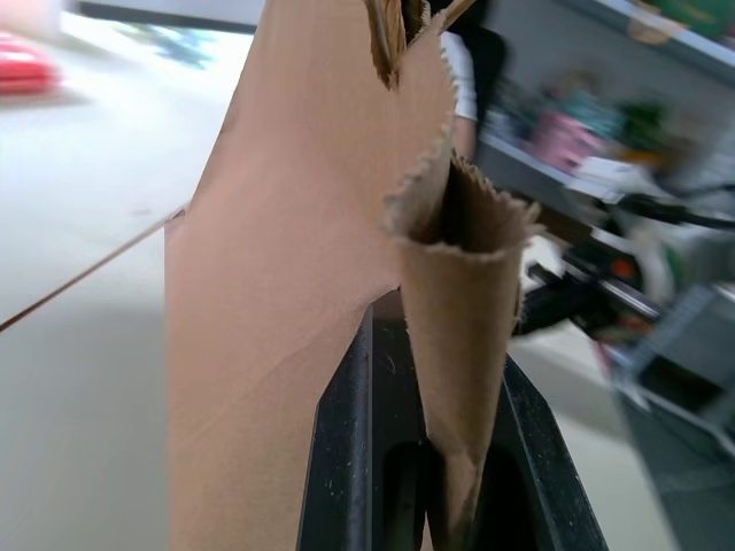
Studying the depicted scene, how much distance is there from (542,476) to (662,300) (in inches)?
9.84

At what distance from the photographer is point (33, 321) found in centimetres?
21.3

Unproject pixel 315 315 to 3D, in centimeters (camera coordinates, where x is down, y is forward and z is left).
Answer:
(0.9, 10.7, 1.2)

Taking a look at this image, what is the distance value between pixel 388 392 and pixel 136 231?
280mm

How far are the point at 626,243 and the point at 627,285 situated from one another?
0.99 inches

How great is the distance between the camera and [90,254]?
26.3 centimetres

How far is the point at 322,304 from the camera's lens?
106 mm

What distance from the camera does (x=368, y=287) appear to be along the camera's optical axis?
0.095m

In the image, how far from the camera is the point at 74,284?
0.790 feet

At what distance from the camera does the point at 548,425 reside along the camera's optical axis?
6.6 cm

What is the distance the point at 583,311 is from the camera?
279 mm

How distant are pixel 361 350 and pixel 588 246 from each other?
255 millimetres

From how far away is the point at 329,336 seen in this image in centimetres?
10.2

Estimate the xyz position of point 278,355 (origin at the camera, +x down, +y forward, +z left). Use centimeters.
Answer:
(2.0, 11.4, 2.2)

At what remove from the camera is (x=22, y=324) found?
0.687ft

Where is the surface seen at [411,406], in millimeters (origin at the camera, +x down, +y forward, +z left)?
(18, 63, -6)
